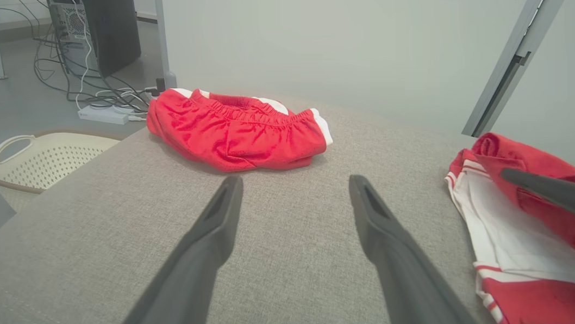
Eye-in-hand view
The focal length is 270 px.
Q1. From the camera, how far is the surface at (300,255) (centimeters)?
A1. The depth of the surface at (300,255) is 21.7 centimeters.

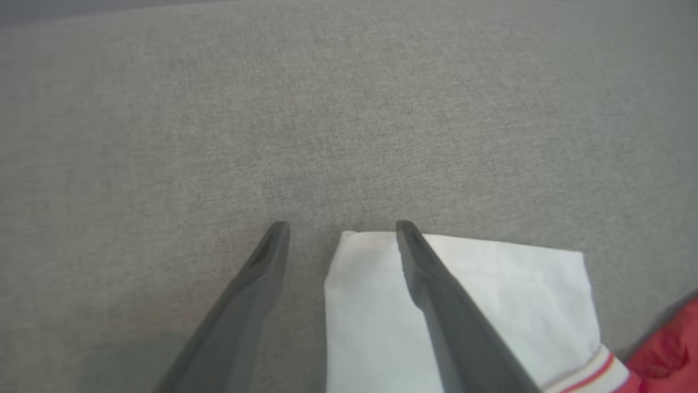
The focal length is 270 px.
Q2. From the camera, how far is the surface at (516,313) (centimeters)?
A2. The depth of the surface at (516,313) is 12.7 centimeters.

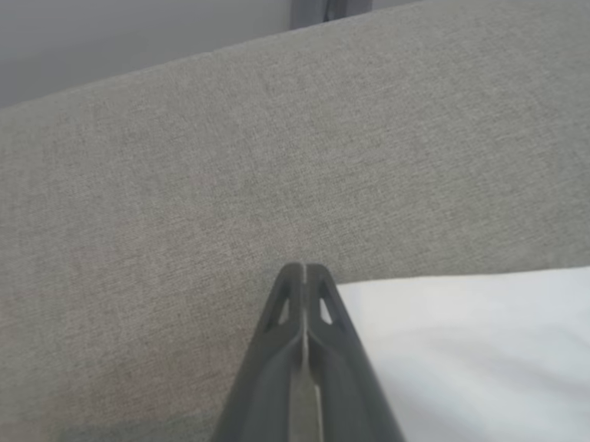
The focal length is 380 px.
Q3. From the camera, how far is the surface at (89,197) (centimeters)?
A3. The depth of the surface at (89,197) is 15.1 centimeters.

